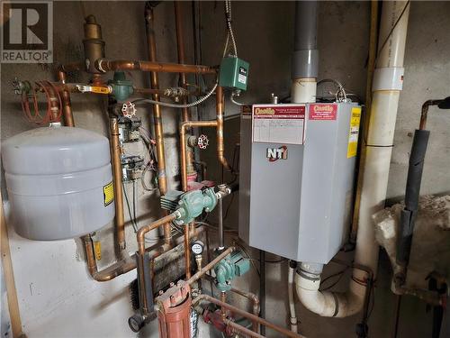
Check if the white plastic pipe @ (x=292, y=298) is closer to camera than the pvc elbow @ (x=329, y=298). no
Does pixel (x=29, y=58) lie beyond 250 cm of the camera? no
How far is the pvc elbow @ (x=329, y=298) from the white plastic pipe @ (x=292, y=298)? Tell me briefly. Somewhere around 25.5 cm.
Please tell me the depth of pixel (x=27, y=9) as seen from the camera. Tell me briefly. About 110.9 cm from the camera.
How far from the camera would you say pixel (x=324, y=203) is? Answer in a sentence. The camera is 110.8 cm from pixel (x=324, y=203).
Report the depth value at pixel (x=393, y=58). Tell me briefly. Approximately 110.5 cm.
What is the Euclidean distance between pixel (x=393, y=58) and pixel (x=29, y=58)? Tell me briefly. Best guess: 127.7 cm.
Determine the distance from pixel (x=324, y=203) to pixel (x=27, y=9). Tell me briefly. Best guess: 123.7 cm.
